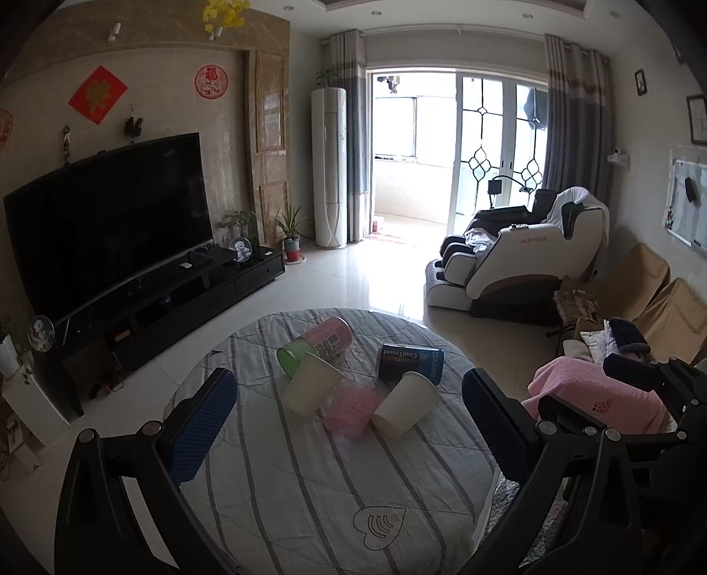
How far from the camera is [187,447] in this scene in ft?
0.214

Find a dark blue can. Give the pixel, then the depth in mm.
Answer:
(411,363), 427 mm

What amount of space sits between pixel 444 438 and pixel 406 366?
0.136 metres

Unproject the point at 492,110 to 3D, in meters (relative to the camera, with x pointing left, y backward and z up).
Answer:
(-1.446, -1.975, 1.793)

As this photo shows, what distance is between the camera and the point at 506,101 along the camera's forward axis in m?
1.840

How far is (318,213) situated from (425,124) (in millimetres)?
1905

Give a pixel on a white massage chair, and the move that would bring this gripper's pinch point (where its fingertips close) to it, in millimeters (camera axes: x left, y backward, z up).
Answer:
(521, 261), offset (-1105, -1337, 222)

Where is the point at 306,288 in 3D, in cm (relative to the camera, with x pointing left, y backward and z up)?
(33.2, -219.7, 2.0)

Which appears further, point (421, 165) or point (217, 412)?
point (421, 165)

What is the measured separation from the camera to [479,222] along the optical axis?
199.6cm

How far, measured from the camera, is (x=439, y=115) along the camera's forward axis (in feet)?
9.196

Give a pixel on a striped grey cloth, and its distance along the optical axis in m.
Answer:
(309, 496), 0.277 m

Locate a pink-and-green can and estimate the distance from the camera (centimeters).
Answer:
(318, 345), 46.2 centimeters

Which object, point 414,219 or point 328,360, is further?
point 414,219

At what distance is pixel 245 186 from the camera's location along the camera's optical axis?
218.3 centimetres

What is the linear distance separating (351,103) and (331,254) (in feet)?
5.457

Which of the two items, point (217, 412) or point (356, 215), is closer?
point (217, 412)

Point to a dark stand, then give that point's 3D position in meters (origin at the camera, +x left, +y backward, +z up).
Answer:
(199, 285), at (1.031, -1.698, 0.039)

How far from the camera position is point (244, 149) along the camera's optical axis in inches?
79.81

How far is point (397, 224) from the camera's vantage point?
11.880 feet

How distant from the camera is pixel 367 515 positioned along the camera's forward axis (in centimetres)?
25.2

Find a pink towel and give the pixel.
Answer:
(605,398)

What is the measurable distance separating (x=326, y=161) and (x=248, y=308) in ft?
5.303
